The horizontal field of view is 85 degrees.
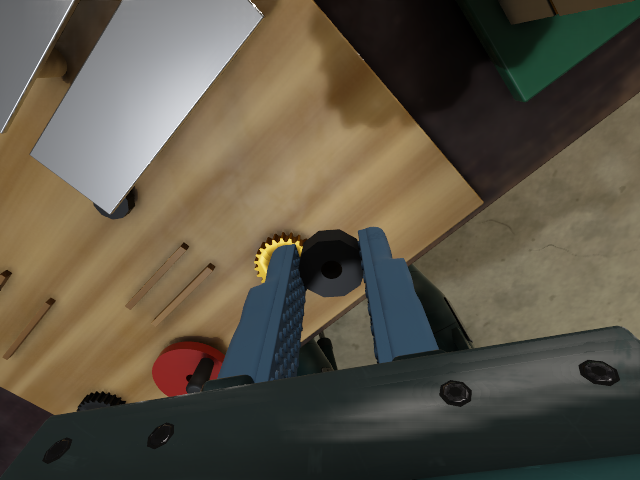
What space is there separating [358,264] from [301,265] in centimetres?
2.3

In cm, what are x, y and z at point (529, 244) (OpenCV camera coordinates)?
(73.9, 1.6, 123.9)

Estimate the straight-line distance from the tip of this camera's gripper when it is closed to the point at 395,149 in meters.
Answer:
0.14

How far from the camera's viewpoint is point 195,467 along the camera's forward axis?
2.14 inches

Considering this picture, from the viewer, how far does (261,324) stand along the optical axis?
103mm

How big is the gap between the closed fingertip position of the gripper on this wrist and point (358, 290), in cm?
17.1

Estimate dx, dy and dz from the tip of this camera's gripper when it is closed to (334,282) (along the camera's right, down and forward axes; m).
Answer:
(0.001, 0.011, -0.007)

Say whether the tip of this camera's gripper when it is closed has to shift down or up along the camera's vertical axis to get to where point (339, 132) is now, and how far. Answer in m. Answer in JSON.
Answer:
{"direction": "up", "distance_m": 0.085}

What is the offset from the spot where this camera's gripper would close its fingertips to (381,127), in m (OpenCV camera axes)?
(0.039, -0.088, 0.099)

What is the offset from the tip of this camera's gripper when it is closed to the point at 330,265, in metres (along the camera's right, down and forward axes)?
(0.000, 0.004, 0.002)

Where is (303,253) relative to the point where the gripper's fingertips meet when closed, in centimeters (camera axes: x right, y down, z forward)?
(-1.2, -0.2, -1.2)

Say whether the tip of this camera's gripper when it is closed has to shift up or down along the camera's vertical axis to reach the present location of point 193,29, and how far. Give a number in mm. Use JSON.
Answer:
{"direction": "up", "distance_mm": 111}

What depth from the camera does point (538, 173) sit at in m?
1.12

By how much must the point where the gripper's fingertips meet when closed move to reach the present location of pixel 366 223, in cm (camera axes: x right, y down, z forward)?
(3.3, -2.0, 13.4)

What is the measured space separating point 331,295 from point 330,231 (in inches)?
1.08

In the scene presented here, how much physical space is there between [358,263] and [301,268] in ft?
0.08

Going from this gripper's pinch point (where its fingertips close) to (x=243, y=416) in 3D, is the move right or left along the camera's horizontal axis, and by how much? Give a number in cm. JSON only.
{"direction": "left", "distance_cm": 1.8}

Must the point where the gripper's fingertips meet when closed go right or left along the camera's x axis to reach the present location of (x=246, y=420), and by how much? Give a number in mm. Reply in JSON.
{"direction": "left", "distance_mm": 17}

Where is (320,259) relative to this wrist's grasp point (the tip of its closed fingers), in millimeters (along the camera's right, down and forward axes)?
(-5, 1, -11)

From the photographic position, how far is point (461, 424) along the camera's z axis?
0.165ft
